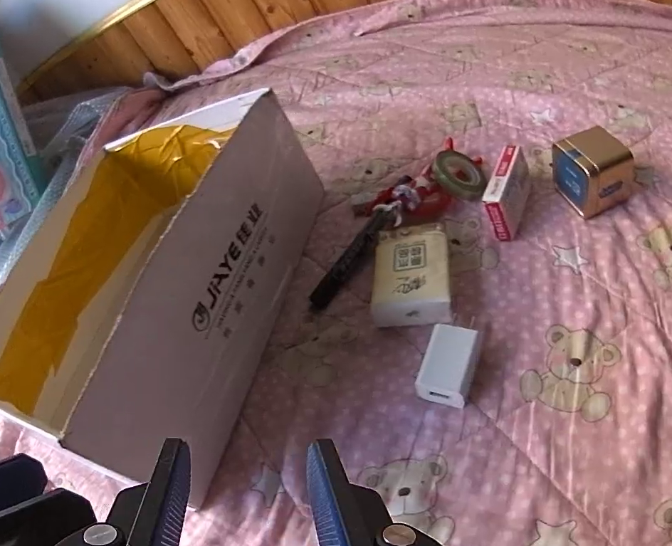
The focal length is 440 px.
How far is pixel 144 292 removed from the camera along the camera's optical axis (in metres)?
0.225

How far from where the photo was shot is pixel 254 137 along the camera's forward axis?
30.8 cm

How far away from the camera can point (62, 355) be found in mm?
380

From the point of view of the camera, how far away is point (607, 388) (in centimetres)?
21.9

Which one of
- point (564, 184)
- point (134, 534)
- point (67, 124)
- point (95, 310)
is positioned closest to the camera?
point (134, 534)

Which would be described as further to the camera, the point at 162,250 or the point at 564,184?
the point at 564,184

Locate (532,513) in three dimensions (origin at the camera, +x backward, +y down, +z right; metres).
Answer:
(-0.191, 0.119, 0.111)

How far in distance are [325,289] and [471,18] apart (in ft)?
1.739

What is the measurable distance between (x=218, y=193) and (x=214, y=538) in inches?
8.78

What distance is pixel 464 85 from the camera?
0.475 metres

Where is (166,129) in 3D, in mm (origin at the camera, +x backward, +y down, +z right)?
(-401, -149, -161)

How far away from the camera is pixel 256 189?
0.311m

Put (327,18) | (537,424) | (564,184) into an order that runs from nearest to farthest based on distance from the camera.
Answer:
(537,424)
(564,184)
(327,18)

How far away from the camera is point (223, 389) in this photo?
0.283 m

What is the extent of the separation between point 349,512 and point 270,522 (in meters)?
0.182

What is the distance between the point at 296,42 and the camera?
0.711 metres

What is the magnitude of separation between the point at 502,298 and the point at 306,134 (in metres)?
0.326

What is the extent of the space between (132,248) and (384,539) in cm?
46.9

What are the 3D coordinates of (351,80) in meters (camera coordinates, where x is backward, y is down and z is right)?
(-0.564, -0.263, 0.031)

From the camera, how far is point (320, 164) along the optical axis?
46.1cm

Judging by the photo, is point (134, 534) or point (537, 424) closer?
point (134, 534)

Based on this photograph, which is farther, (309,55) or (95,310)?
(309,55)

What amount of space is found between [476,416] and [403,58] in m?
0.505
